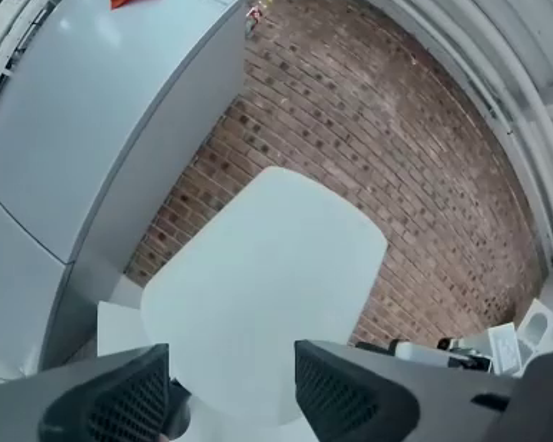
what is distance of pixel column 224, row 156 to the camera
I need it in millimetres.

It's 993 millimetres away.

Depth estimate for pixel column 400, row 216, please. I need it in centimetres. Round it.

That's 116 centimetres.

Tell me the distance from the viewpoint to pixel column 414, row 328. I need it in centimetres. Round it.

That's 127 centimetres.

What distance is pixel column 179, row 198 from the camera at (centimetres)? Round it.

98 centimetres from the camera.

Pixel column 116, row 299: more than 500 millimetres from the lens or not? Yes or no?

Yes.

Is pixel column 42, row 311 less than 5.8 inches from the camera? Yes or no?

No.

